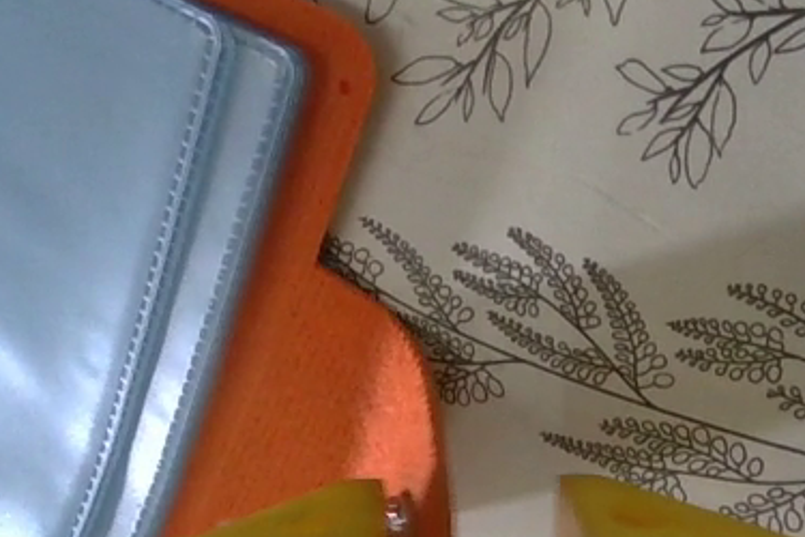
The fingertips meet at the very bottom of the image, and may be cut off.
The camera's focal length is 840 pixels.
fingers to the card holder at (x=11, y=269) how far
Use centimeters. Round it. 7 centimeters
